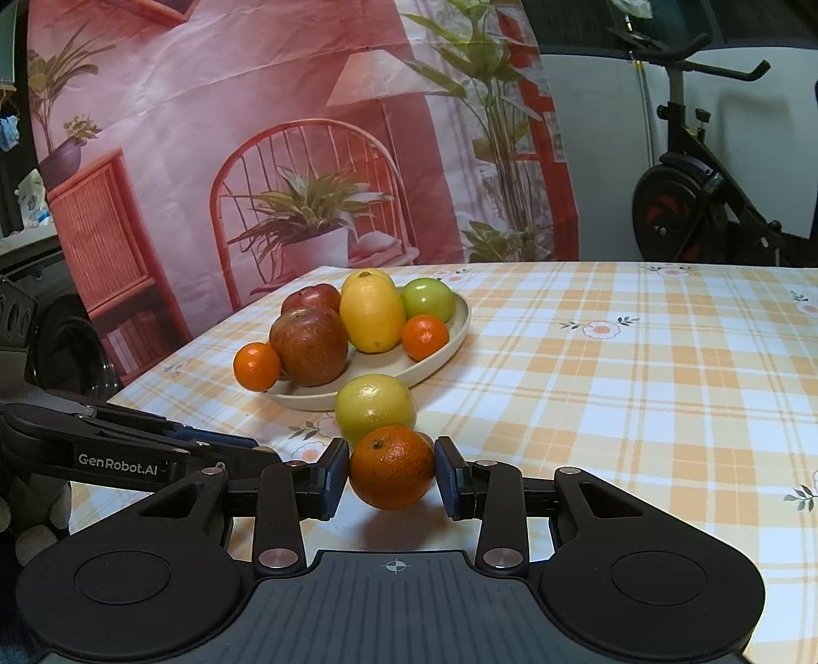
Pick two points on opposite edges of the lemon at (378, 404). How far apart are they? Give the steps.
True size ≈ 4.3 cm
Edges: (336, 417), (410, 395)
Apparent size = √((410 - 336)² + (417 - 395)²) = 77 px
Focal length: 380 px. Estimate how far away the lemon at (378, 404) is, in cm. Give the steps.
Depth = focal length · true size / apparent size = 380 · 4.3 / 77 = 21.2 cm
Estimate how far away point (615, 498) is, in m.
0.074
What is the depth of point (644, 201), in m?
1.083
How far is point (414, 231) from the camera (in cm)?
82.8
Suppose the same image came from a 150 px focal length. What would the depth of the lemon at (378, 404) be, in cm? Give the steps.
Depth = focal length · true size / apparent size = 150 · 4.3 / 77 = 8.4 cm
